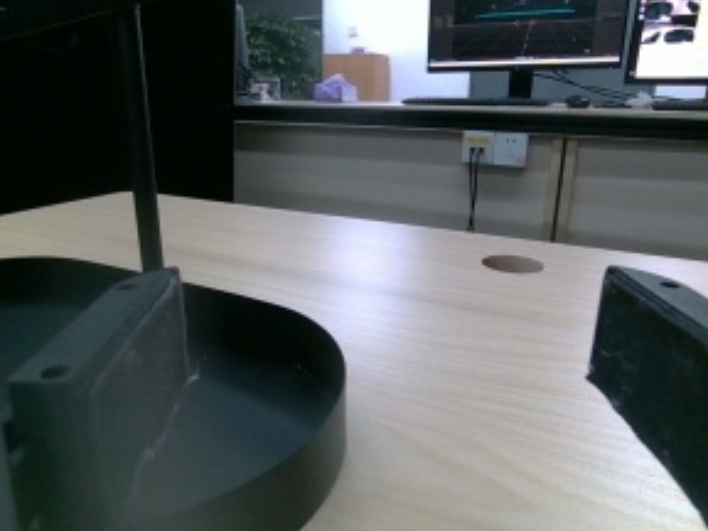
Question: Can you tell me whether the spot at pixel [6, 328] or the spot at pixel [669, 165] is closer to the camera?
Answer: spot at pixel [6, 328]

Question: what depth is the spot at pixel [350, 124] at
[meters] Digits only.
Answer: 1.54

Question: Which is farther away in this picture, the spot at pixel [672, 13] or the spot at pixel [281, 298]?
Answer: spot at pixel [672, 13]

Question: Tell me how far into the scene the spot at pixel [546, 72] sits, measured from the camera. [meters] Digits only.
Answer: 1.70

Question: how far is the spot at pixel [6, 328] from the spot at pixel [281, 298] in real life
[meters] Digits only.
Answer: 0.17

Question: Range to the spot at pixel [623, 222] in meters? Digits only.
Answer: 1.35

